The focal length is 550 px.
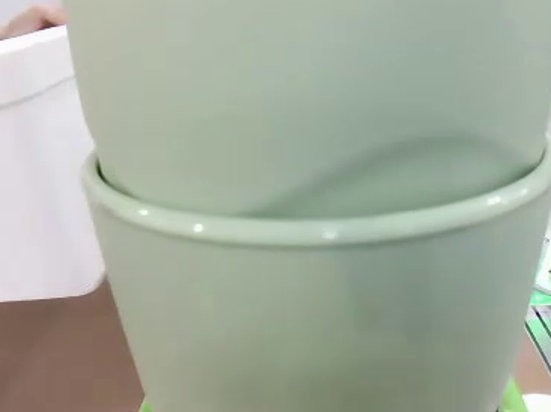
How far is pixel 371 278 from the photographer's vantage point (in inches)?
2.56

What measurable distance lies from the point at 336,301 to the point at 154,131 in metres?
0.031

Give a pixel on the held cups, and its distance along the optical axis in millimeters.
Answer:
(318, 278), 65 millimeters

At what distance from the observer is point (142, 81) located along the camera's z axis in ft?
0.209

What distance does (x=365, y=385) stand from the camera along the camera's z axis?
0.237 feet

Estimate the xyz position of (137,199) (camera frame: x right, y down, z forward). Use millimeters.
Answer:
(-19, -1, 74)

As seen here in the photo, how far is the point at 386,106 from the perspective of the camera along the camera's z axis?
6.0 cm

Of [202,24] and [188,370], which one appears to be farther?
[188,370]

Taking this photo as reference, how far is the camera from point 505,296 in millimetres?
74

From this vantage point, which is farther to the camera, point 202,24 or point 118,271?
point 118,271

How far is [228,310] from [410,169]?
29 mm

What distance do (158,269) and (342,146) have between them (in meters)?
0.030

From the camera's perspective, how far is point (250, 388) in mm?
75

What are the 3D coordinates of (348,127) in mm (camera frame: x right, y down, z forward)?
(8, -9, 61)

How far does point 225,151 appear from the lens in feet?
0.209

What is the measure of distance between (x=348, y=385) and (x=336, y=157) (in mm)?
32

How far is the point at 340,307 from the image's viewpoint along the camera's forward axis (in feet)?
0.218
